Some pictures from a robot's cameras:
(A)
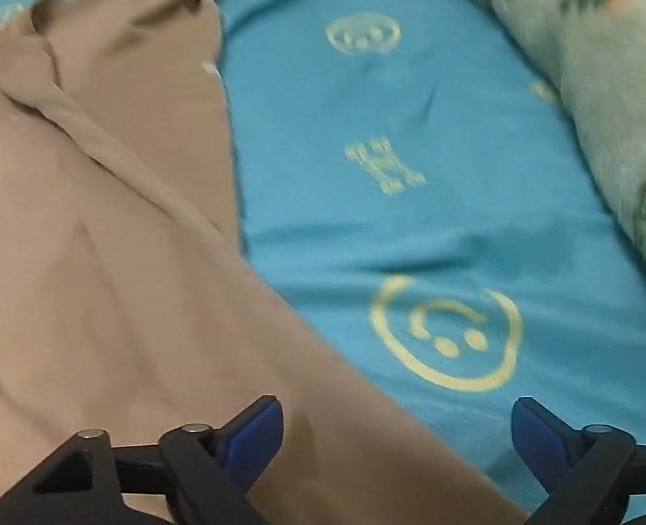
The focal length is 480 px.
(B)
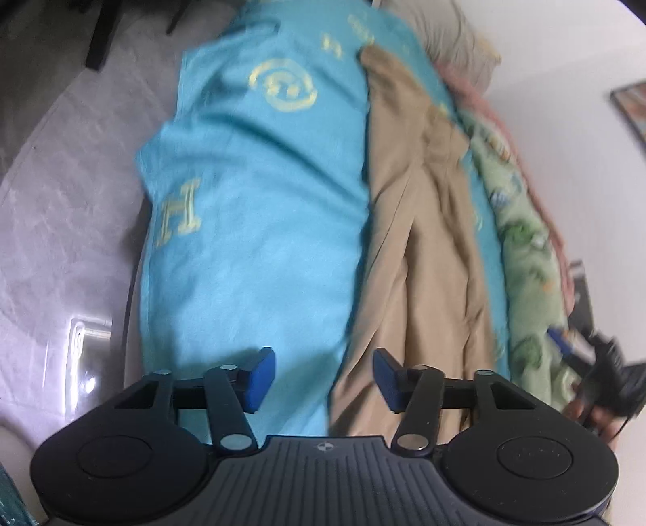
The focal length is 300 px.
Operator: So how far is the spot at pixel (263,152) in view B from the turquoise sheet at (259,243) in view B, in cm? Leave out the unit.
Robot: 7
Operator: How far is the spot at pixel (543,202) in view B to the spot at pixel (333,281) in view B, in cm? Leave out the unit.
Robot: 117
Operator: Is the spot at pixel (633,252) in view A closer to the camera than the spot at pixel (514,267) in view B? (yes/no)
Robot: Yes.
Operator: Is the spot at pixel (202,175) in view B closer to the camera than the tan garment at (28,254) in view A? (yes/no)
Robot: Yes.
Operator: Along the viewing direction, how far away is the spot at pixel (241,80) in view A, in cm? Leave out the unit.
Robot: 36
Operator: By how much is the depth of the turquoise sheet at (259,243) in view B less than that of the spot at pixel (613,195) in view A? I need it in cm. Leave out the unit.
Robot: 8
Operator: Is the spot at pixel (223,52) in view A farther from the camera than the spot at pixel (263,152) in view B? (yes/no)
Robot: Yes.
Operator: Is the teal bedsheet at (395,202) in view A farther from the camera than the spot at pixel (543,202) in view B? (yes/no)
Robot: No.
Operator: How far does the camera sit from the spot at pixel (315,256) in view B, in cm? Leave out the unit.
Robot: 20
